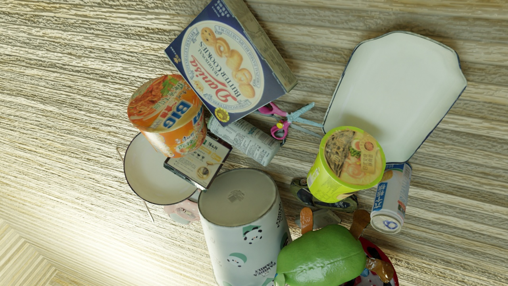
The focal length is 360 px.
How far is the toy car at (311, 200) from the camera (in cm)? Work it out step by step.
Edge pixels: (290, 185), (357, 208)
Real size ~ 15.8 cm
Size in the image = sqrt((357 - 290)**2 + (208 - 185)**2) = 71 px
Distance from the camera = focal length * real size / size in the image = 360 * 15.8 / 71 = 80.1 cm
